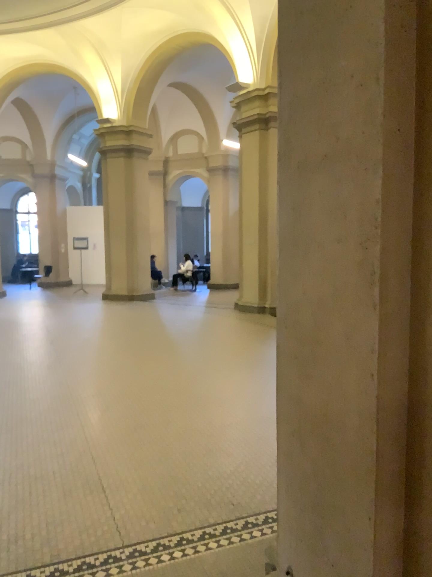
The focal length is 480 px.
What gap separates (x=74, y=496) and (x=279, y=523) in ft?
5.34

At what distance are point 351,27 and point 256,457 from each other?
288cm

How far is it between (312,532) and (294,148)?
1249mm

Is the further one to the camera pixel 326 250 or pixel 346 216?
pixel 326 250

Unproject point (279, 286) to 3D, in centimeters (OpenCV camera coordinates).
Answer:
(23, 1, 170)

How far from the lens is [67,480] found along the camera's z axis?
310 cm

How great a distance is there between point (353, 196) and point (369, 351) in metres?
0.42

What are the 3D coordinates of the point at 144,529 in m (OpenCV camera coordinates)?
(-0.38, 1.32, 2.57)

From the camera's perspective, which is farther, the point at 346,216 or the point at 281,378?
the point at 281,378

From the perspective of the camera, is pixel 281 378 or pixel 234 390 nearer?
pixel 281 378

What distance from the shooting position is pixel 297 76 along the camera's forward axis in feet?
5.13

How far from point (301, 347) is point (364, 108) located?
746mm

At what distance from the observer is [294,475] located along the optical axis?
166 cm

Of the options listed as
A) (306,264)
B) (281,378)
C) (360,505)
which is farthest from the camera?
(281,378)

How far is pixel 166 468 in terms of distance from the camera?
3.25m

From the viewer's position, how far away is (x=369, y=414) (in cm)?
129

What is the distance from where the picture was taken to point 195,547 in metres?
2.43

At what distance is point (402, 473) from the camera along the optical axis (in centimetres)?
130

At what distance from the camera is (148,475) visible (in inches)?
124

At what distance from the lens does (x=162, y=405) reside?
14.8ft

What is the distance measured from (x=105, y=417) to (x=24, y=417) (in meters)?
0.71

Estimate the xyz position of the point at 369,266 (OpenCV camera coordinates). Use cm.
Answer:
(41, -4, 127)

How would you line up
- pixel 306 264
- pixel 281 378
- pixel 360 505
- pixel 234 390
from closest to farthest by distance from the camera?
1. pixel 360 505
2. pixel 306 264
3. pixel 281 378
4. pixel 234 390
